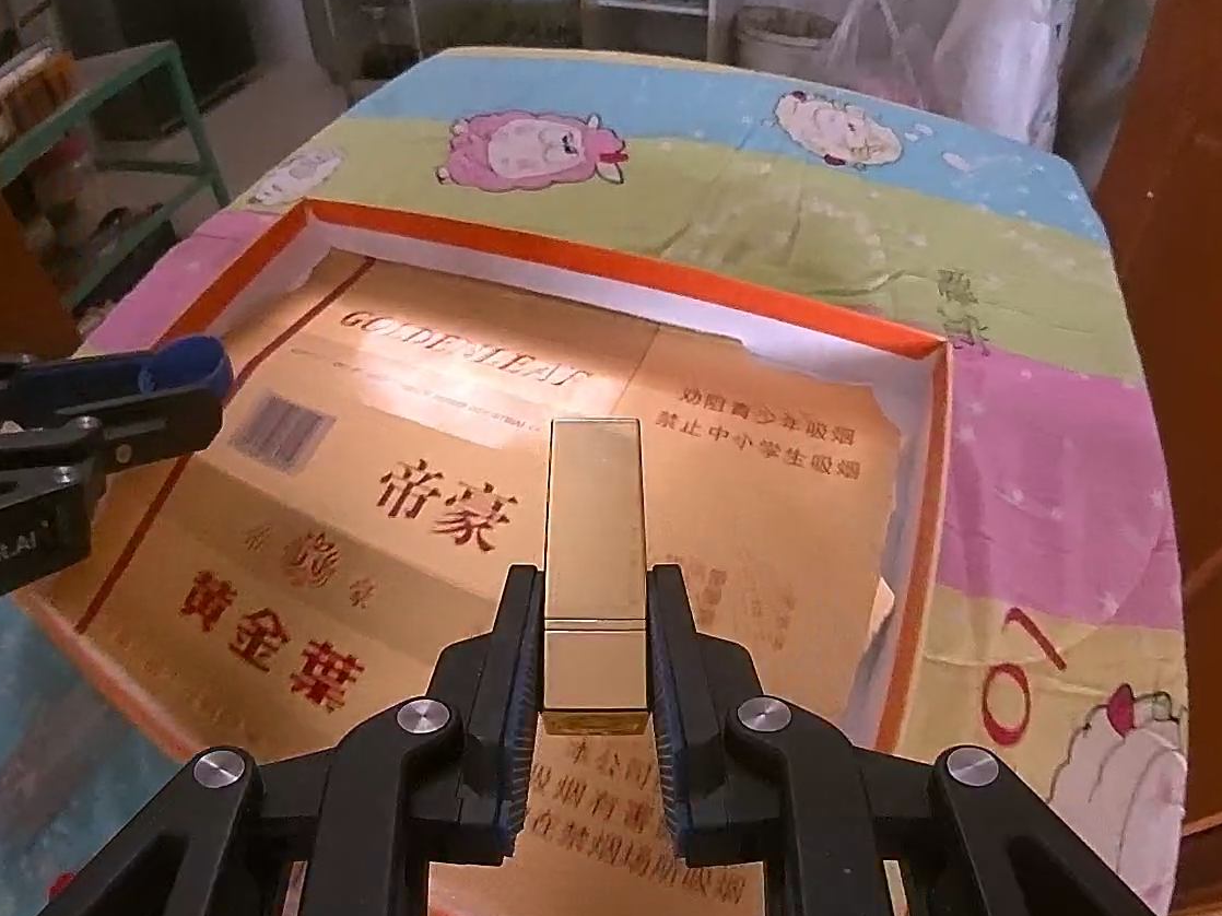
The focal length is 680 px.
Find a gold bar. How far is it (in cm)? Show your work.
Pixel: (594, 538)
Opposite edges: (543, 574), (647, 574)
Size in the image = 647 - 543 = 104 px
True size ≈ 1.8 cm
Depth = focal length · true size / size in the image = 680 · 1.8 / 104 = 11.8 cm
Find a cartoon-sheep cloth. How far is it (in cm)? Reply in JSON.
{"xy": [1029, 450], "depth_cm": 23.3}
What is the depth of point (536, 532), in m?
0.212
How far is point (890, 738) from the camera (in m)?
0.142
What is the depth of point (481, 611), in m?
0.197
